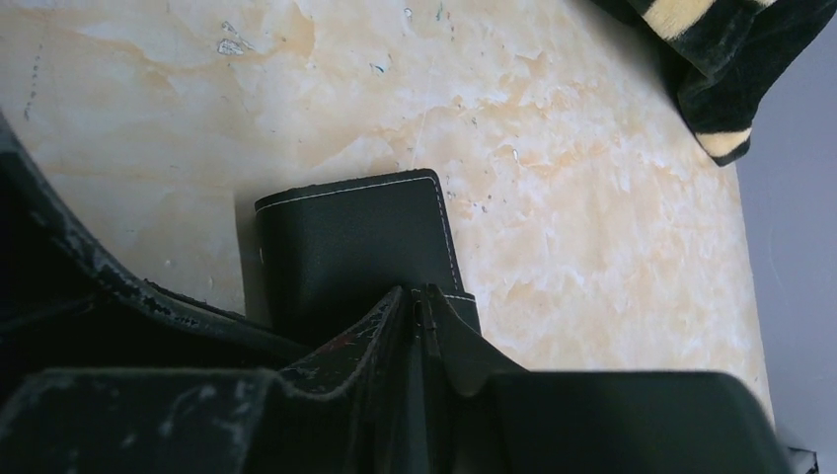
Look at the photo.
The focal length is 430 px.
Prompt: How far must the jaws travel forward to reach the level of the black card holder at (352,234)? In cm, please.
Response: 1.3 centimeters

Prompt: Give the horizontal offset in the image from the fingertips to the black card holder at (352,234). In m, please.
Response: 0.018 meters left

